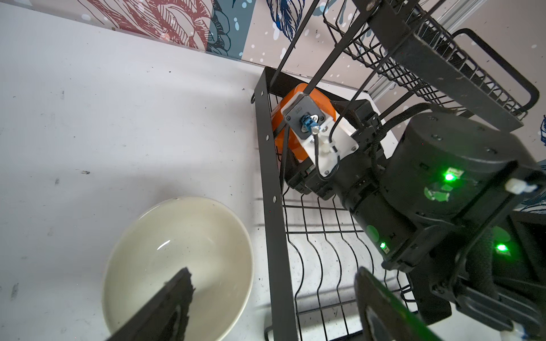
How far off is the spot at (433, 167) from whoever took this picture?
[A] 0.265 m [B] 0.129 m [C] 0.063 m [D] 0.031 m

B

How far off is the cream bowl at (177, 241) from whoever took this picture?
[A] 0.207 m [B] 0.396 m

A

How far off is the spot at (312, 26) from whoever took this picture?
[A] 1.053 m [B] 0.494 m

B

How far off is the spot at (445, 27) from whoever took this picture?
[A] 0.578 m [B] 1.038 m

A

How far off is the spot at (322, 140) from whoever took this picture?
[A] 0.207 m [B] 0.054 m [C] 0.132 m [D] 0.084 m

A

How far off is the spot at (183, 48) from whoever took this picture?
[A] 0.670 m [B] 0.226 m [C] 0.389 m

C

